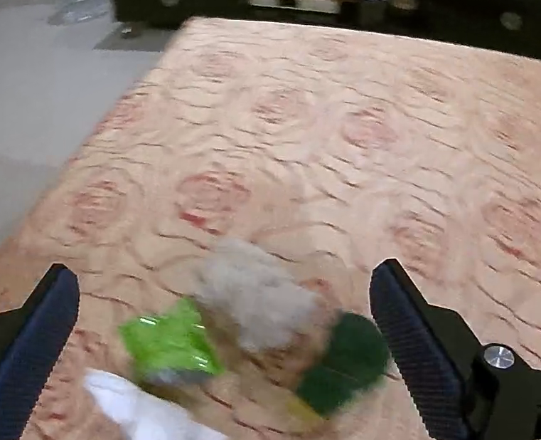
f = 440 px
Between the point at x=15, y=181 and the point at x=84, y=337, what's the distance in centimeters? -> 88.1 cm
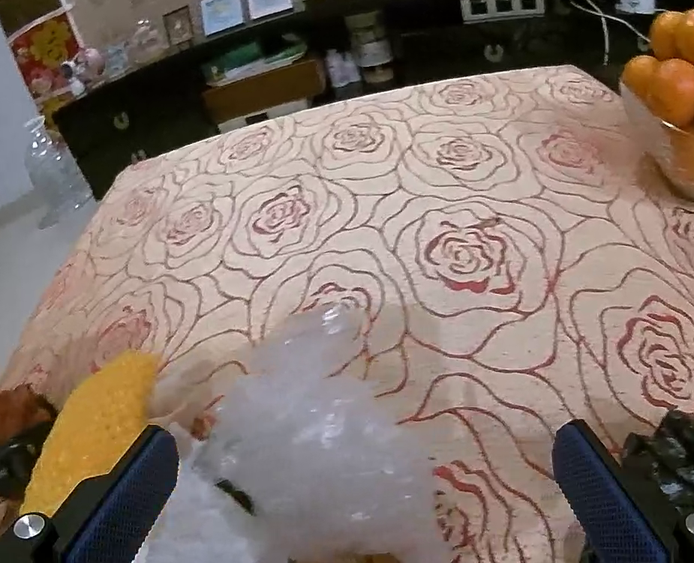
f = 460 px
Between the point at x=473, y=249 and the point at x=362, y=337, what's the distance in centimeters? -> 9.7 cm
